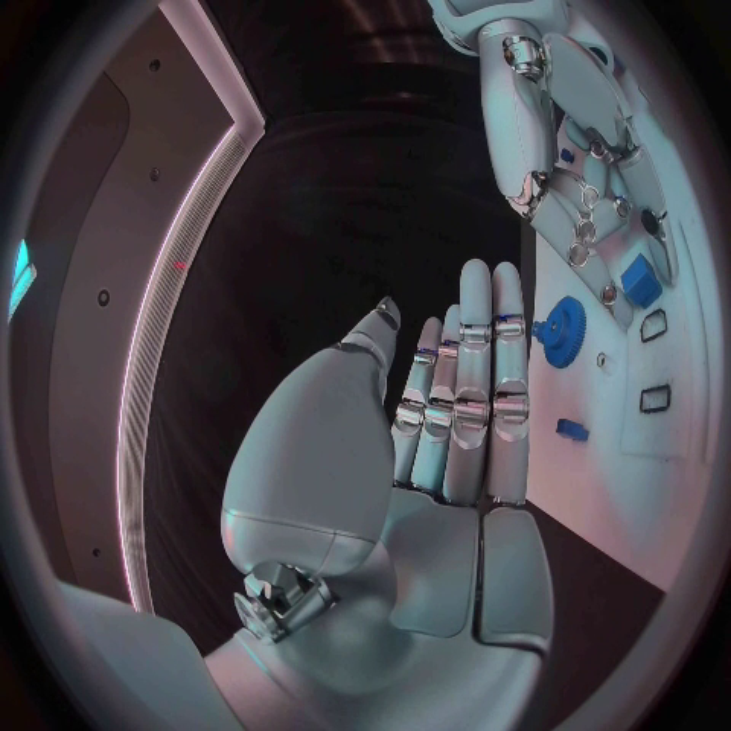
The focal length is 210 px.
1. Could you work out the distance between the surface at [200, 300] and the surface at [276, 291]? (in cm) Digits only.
59.3
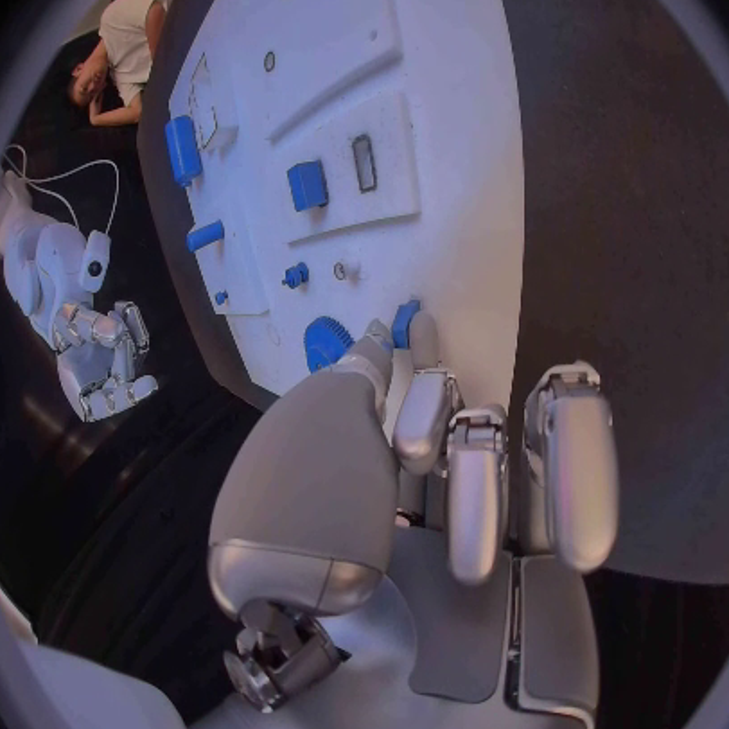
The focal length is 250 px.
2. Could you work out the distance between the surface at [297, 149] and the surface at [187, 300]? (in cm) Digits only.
47.9
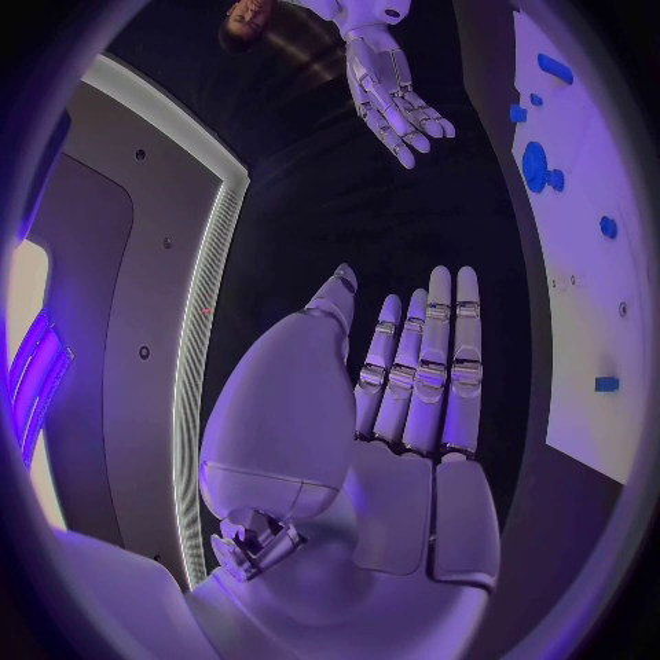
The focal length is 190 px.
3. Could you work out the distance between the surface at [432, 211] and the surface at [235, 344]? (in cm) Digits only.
114.9
